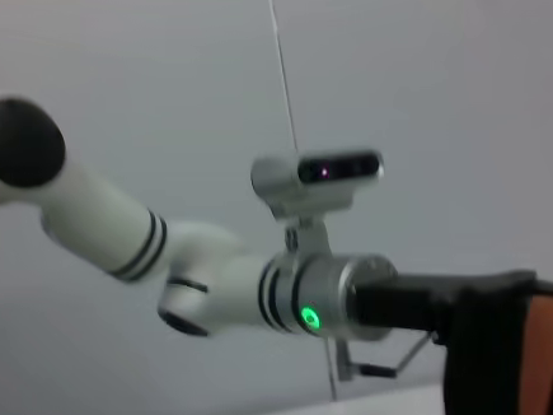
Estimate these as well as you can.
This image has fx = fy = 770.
Tell me if the spot at pixel (95,385) is beyond 2000 mm from the camera.
A. Yes
B. No
B.
distance the spot at pixel (551,59) and the spot at pixel (502,84)
A. 271 mm
B. 579 mm
C. 60 mm
D. 127 mm
C.
how about the spot at pixel (551,59), is it farther than 500 mm from the camera
A. Yes
B. No
A.
